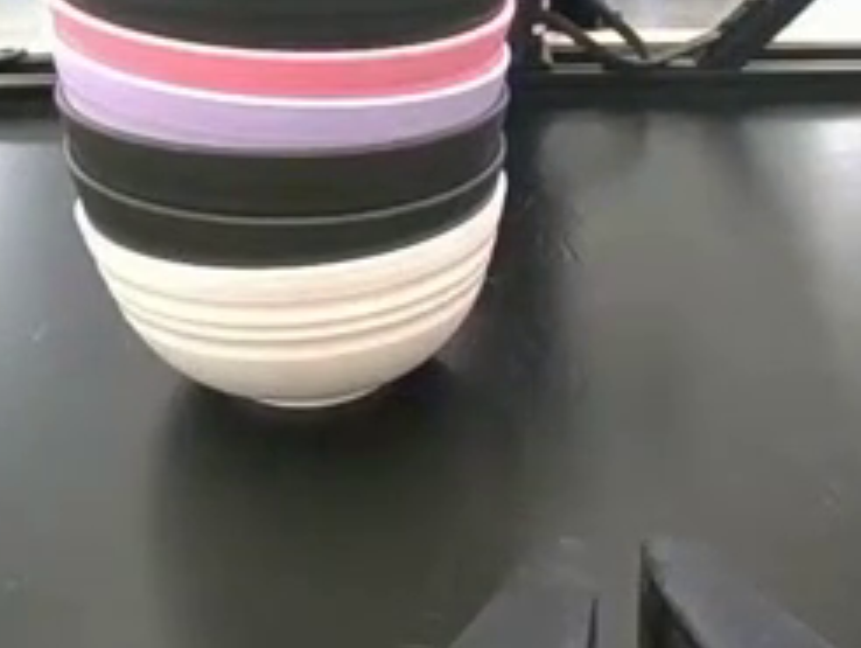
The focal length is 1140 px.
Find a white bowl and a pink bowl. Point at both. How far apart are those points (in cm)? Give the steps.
White bowl: pixel (288, 334), depth ~ 34.8 cm
Pink bowl: pixel (243, 71), depth ~ 31.1 cm
Gap in the image plane ~ 7.0 cm
Depth gap = 34.8 - 31.1 = 3.7 cm
Distance = sqrt(gap in the image plane**2 + depth gap**2) = sqrt(7.0**2 + 3.7**2) = 7.9 cm
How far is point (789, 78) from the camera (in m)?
0.73
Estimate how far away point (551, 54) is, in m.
0.75
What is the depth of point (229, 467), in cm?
38.3
